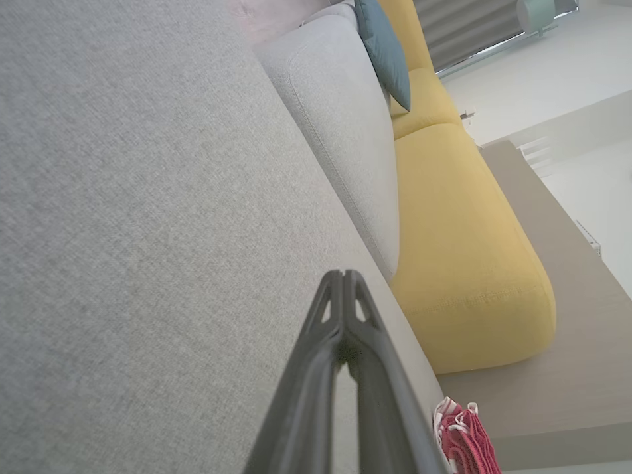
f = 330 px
> Based on this photo, what's the distance between the blue pillow @ <384, 49> and pixel <281, 56>? Answer in inches.
44.3 inches
> Which one is more in the foreground, pixel <281, 56> or the blue pillow @ <384, 49>?
pixel <281, 56>
> Give me the range from the camera to pixel <101, 157>. Answer in inches.
6.3 inches
